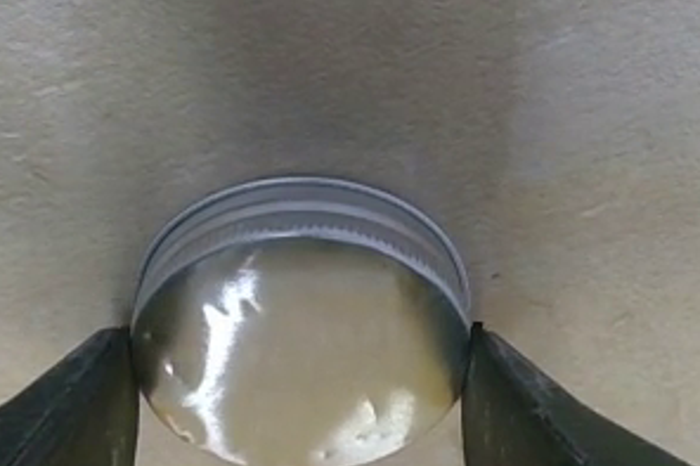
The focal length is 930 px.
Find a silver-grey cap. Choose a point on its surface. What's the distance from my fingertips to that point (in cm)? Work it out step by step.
Where the fingertips would meet: at (301, 344), depth: about 14.9 cm
Silver-grey cap: at (301, 318), depth: about 13.8 cm
Forward = object depth - fingertip depth = 13.8 - 14.9 = -1.1 cm
Right of the fingertips: about 0.0 cm
Down from the fingertips: about -0.5 cm
Straight-line distance = sqrt(forward^2 + right^2 + down^2) = sqrt((-1.1)^2 + 0.0^2 + (-0.5)^2) = 1.2 cm
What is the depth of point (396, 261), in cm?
13.3
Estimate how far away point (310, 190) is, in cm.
13.4
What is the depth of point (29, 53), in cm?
12.2
